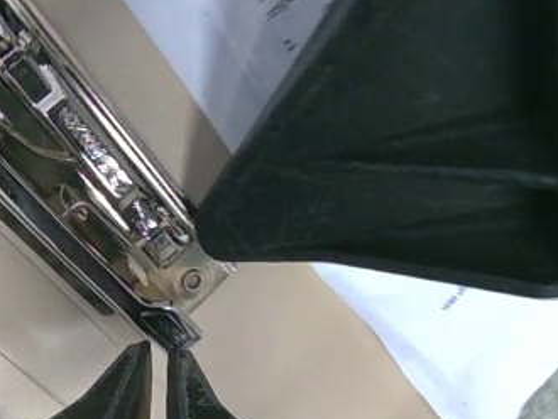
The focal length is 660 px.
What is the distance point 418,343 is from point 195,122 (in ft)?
0.326

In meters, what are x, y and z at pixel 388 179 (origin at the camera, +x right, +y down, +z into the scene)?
(0.020, -0.005, 0.128)

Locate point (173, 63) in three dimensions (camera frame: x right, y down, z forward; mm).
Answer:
(-23, -32, 146)

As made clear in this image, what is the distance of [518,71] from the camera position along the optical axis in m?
0.108

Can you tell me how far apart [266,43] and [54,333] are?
0.272 ft

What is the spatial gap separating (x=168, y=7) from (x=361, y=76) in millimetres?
50

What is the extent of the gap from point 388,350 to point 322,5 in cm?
9.9

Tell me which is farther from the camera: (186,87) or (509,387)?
(509,387)

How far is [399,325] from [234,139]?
0.078 m

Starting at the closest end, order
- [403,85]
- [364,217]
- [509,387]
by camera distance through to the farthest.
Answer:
1. [403,85]
2. [364,217]
3. [509,387]

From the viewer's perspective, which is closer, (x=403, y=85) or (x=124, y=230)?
(x=403, y=85)

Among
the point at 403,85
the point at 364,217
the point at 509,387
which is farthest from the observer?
the point at 509,387

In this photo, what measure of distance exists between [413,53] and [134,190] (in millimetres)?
68

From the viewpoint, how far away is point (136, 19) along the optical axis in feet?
0.459

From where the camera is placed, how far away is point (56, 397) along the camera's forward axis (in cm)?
15.5

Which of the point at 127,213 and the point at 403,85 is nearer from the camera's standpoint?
the point at 403,85

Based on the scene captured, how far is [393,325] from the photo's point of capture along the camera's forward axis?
19.6cm

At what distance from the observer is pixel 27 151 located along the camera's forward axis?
136 mm

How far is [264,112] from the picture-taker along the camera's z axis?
0.135 meters

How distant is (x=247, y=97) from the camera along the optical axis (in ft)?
0.513

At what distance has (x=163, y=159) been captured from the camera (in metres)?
0.151

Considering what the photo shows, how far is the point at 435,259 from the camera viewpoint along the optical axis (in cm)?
13.2

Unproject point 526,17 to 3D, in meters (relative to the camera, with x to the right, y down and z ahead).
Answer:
(0.035, -0.027, 0.103)
